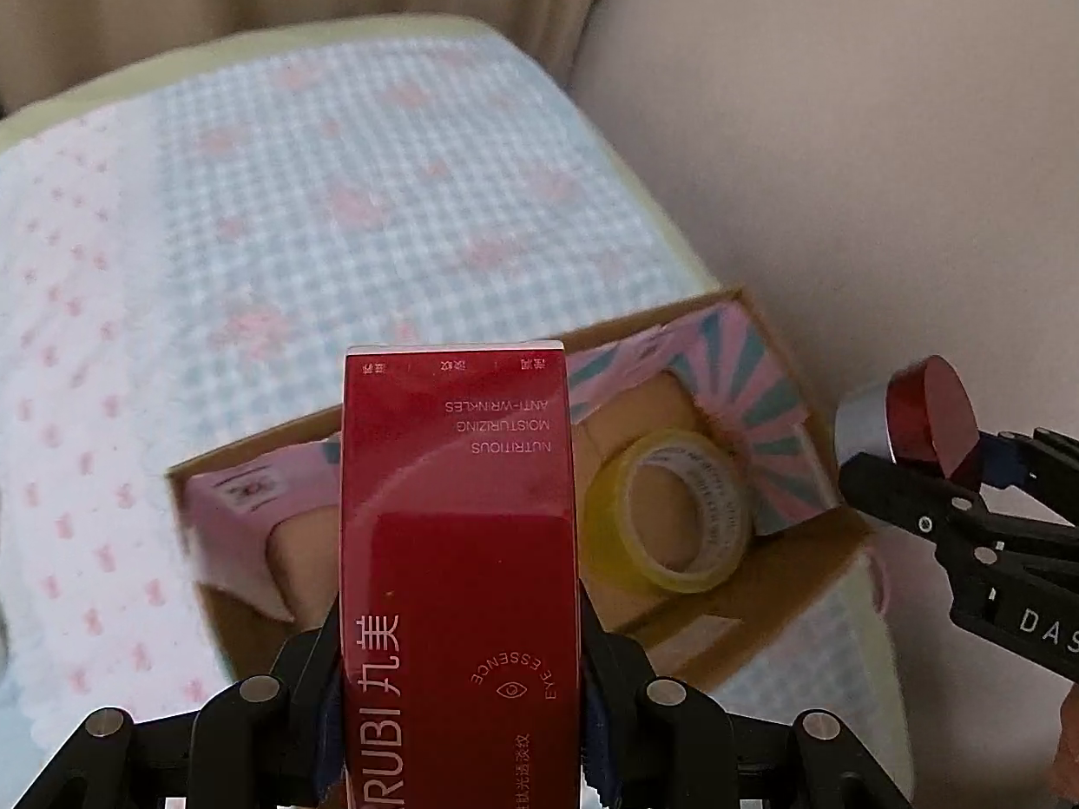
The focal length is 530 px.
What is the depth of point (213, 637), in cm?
16.1
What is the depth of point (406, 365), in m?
0.096
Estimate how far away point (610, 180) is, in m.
0.379
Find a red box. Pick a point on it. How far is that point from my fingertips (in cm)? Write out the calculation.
Where the fingertips would meet: pixel (463, 604), depth ≈ 13.1 cm
Red box: pixel (457, 509), depth ≈ 9.1 cm
Forward = object depth - fingertip depth = 9.1 - 13.1 = -4.0 cm
Right of the fingertips ≈ -0.1 cm
Down from the fingertips ≈ -2.7 cm
Straight-line distance = √(forward² + right² + down²) = √((-4.0)² + (-0.1)² + (-2.7)²) = 4.8 cm
